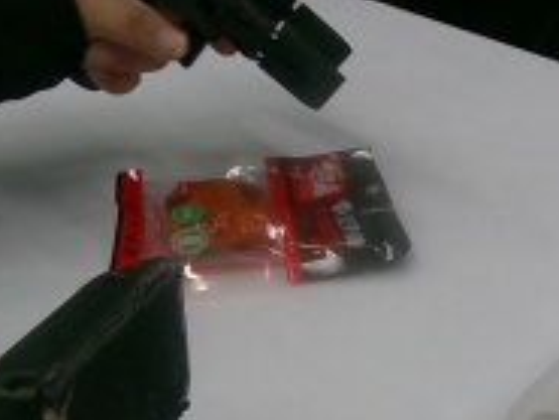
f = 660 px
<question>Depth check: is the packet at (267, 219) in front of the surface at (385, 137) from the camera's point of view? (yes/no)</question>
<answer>yes</answer>
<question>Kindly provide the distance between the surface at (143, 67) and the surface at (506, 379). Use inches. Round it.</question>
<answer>Approximately 10 in.</answer>
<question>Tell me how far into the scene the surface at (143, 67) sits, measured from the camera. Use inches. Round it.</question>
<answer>Maybe 15 in.</answer>
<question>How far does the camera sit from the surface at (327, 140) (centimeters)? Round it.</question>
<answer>Roughly 48 cm.</answer>
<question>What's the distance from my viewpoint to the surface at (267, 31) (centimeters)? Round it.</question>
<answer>32 cm, roughly.</answer>
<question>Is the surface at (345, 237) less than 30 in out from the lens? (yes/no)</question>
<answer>yes</answer>
